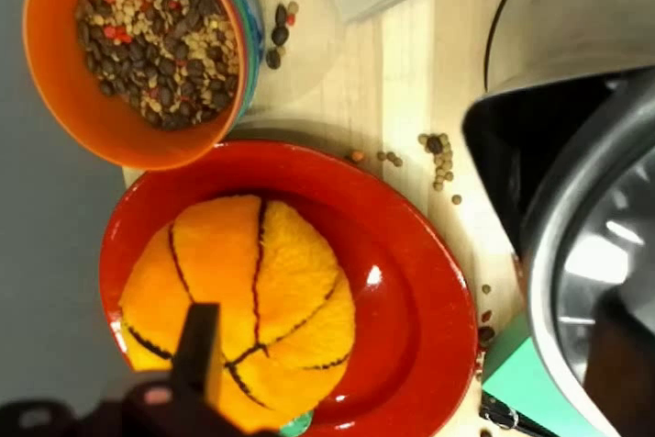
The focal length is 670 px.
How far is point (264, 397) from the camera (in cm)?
37.7
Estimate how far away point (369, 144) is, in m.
0.40
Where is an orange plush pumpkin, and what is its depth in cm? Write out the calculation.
Pixel: (240, 257)
Opposite edges: (144, 249), (346, 362)
Size in the image = sqrt((346 - 144)^2 + (362 - 249)^2) = 231 px
True size ≈ 13.2 cm
Distance = focal length * true size / size in the image = 670 * 13.2 / 231 = 38.3 cm
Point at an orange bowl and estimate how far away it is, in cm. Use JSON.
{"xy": [97, 119], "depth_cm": 38.0}
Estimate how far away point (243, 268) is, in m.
0.36
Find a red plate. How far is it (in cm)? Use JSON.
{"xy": [391, 404], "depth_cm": 46.1}
